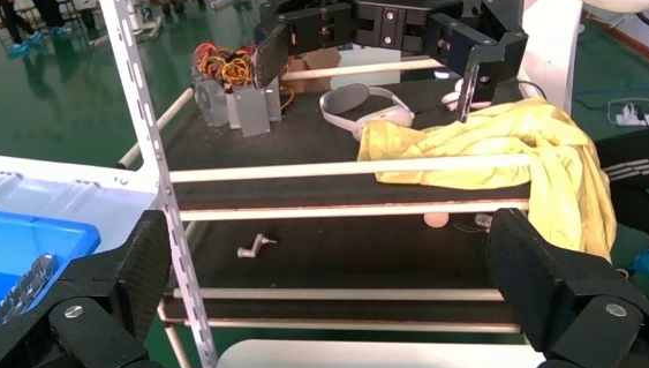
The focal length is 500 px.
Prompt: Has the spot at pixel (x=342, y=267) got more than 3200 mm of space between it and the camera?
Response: No

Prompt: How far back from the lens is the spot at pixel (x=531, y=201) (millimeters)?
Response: The camera is separated from the spot at pixel (x=531, y=201) by 1106 mm.

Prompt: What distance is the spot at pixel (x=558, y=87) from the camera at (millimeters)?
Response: The spot at pixel (x=558, y=87) has a depth from the camera of 2074 mm.

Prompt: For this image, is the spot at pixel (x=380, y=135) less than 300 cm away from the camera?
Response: Yes

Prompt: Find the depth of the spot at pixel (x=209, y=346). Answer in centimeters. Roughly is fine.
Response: Seen from the camera, the spot at pixel (x=209, y=346) lies at a depth of 82 cm.

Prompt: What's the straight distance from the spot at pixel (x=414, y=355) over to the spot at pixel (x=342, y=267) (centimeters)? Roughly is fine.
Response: In the real scene, the spot at pixel (x=414, y=355) and the spot at pixel (x=342, y=267) are separated by 79 cm, point to point.

